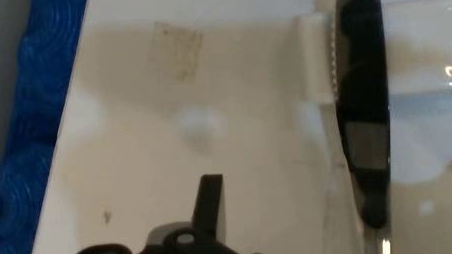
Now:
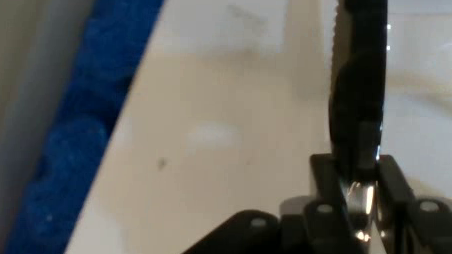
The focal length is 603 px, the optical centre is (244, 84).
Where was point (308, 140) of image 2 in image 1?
[270, 164]
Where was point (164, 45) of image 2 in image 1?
[88, 78]
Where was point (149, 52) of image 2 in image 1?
[72, 89]
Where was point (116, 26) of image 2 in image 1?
[53, 42]
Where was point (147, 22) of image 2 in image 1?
hidden
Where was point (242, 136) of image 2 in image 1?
[194, 170]
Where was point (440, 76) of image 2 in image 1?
[409, 75]
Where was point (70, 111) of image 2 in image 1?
[20, 140]
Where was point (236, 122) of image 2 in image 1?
[185, 155]
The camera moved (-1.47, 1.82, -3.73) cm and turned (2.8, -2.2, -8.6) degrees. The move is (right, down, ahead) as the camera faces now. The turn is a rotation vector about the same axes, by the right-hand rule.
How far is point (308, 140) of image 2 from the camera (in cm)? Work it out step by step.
Same point in image 1: (270, 164)
Lens distortion: small
Without the rotation = (270, 164) rotated by (-2.8, 2.2, 8.6) degrees = (279, 199)
Parallax in y = 199 − 140 = 59 px
Pixels from centre = 199 − 84 = 115 px
Depth = (focal length × move down − pixels from centre × move ahead) ÷ parallax = (603 × 1.82 − 115 × (-3.73)) ÷ 59 = (1097.46 − (-428.95)) ÷ 59 = 1526.41 ÷ 59 = 25.9 cm
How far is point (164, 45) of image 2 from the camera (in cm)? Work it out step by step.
Same point in image 1: (88, 78)
Lens distortion: small
Without the rotation = (88, 78) rotated by (-2.8, 2.2, 8.6) degrees = (113, 86)
Parallax in x = 113 − 164 = -51 px
Pixels from centre = 113 − 244 = -131 px
Depth = (focal length × move right − pixels from centre × move ahead) ÷ parallax = (603 × (-1.47) − (-131) × (-3.73)) ÷ (-51) = (-886.41 − 488.63) ÷ (-51) = -1375.04 ÷ (-51) = 27.0 cm
